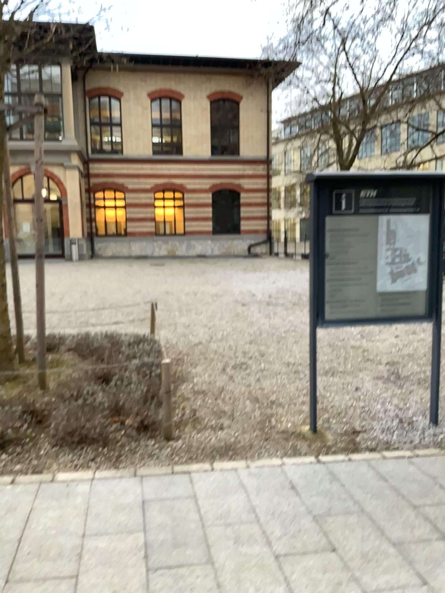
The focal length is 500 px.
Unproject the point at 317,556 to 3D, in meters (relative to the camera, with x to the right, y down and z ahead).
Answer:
(0.45, 1.25, 2.33)

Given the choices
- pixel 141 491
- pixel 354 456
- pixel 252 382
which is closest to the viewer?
pixel 141 491

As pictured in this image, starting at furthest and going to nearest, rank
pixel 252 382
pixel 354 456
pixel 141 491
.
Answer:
1. pixel 252 382
2. pixel 354 456
3. pixel 141 491

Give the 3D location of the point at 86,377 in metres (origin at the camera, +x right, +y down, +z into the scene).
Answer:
(-1.25, 0.81, 4.57)

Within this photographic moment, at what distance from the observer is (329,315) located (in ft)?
12.4

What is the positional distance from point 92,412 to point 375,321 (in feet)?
7.62

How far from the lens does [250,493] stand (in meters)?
2.90

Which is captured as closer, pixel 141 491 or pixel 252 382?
pixel 141 491

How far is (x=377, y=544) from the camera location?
7.97 feet

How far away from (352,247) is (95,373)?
2.60 meters

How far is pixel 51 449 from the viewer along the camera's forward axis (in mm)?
3428

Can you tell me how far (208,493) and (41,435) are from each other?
142cm

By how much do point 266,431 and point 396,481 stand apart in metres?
1.05

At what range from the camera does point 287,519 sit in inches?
104

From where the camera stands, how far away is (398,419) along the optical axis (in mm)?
4055

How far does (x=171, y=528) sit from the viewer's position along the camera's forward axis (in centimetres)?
254

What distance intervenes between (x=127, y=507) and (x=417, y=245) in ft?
9.16

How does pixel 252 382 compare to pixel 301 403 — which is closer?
pixel 301 403

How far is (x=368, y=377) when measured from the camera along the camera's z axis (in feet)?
16.0

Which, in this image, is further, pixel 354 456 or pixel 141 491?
pixel 354 456

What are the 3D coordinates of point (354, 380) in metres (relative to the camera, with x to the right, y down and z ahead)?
(1.30, 0.88, 4.86)

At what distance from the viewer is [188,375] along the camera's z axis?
195 inches

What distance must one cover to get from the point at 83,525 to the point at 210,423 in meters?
1.53
